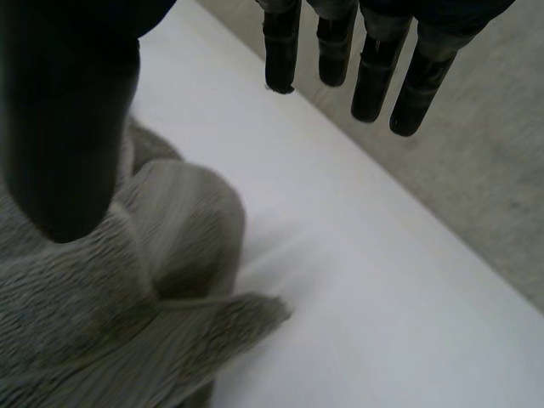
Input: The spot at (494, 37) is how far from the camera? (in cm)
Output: Maybe 53.3 cm.
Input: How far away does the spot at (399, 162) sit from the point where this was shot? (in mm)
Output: Estimated at 659 mm.
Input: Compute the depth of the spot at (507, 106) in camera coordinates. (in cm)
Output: 54.2 cm.
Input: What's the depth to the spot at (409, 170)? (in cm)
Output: 65.3 cm.
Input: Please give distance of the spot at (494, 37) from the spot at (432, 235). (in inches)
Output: Just about 13.2 in.
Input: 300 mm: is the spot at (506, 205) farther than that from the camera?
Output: yes
